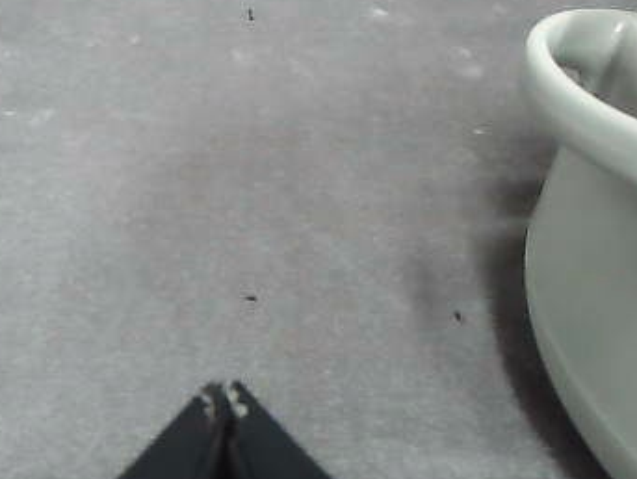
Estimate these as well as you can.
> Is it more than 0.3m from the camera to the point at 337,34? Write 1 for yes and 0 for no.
1
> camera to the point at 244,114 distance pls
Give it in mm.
402mm.
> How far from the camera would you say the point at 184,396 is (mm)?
262mm.
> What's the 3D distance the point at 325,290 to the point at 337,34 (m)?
0.220m.
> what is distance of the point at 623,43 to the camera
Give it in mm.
215mm.
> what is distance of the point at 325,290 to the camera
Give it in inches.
12.1in.
